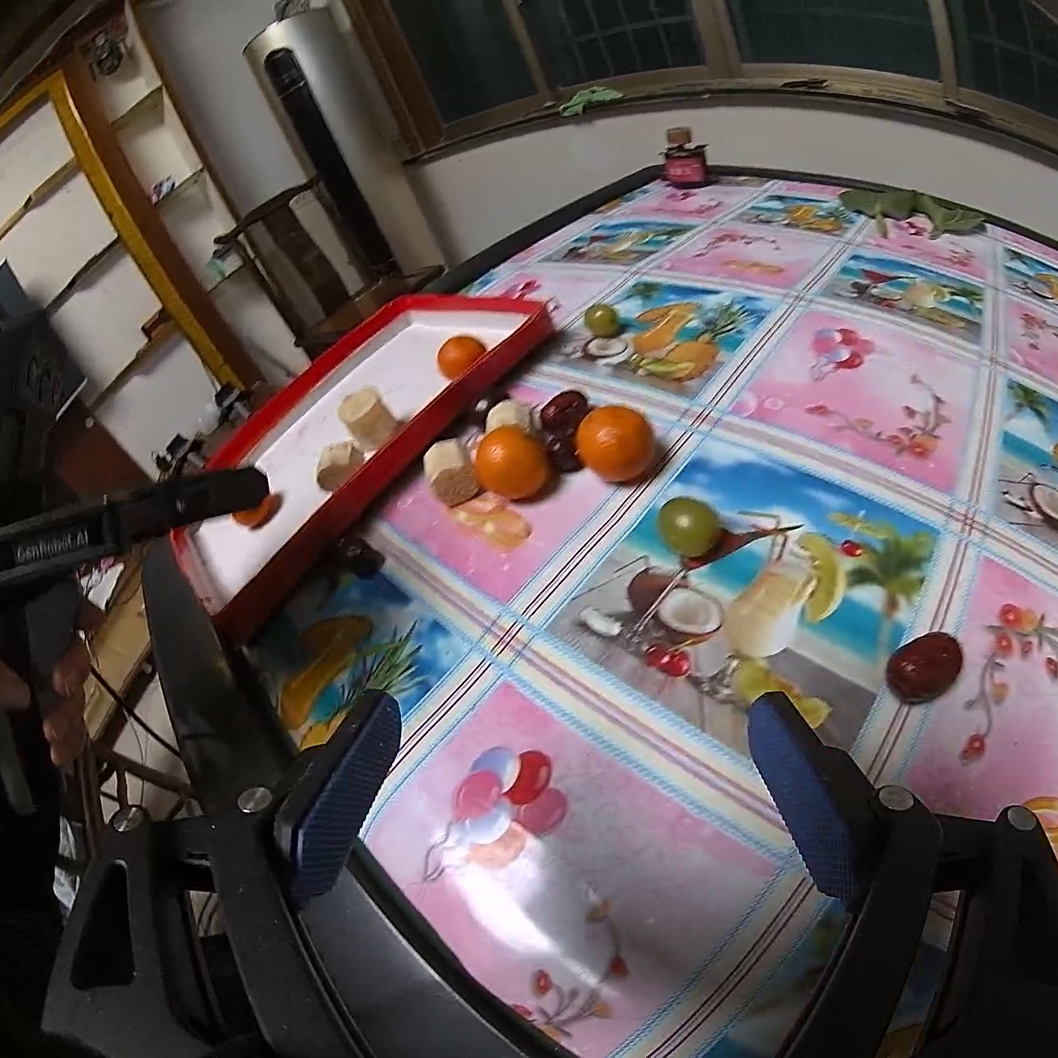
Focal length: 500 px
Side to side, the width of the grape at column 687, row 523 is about 2.5 cm.
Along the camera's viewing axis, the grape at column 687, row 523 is 19.3 cm out.
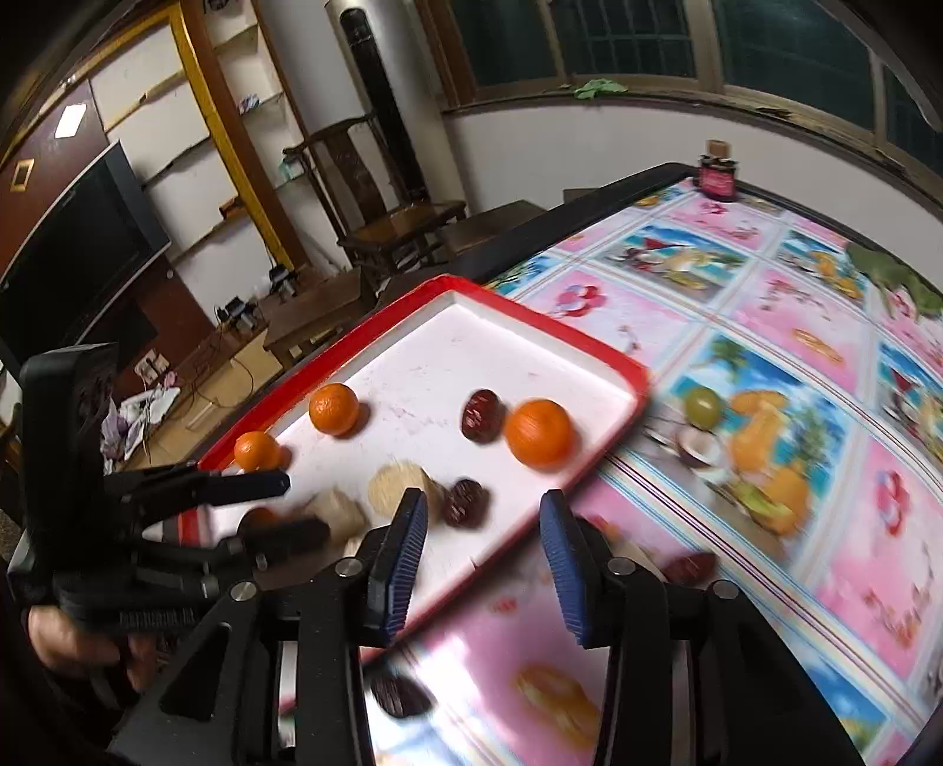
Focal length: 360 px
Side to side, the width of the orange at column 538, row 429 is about 3.6 cm.
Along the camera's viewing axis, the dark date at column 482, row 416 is 20.3 cm out.
